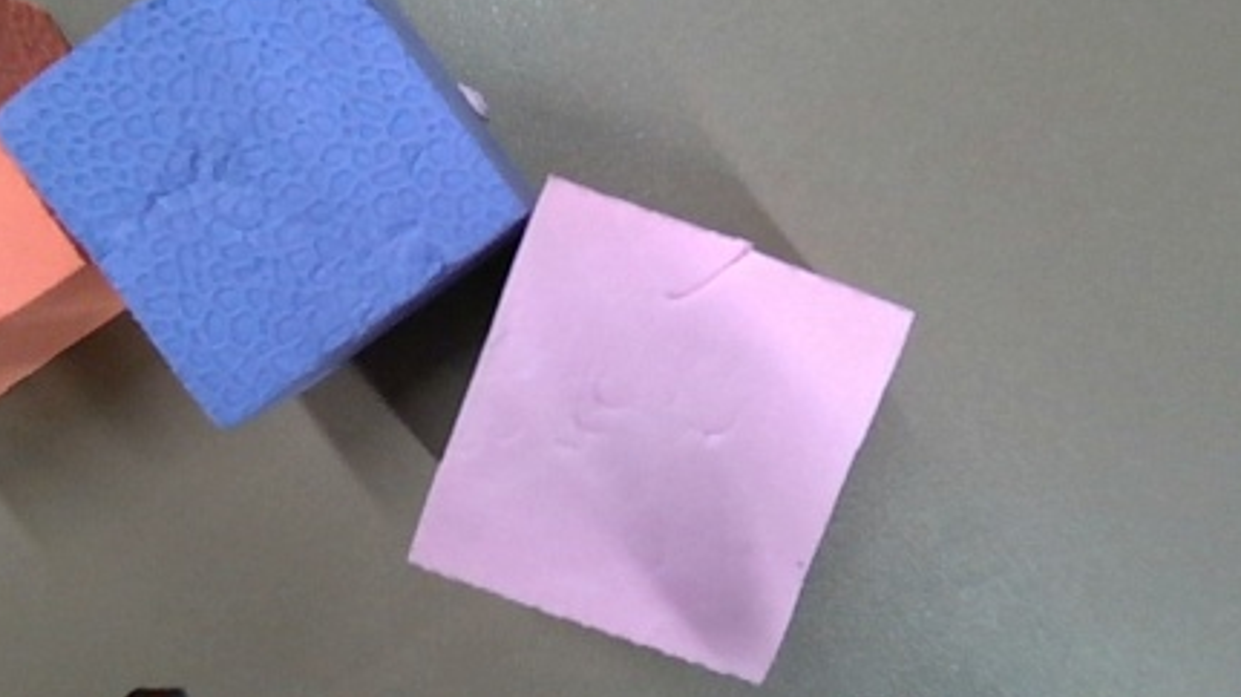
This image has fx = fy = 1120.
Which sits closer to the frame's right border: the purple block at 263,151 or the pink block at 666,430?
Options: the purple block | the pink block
the pink block
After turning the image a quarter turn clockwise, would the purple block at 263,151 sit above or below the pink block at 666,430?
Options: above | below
above
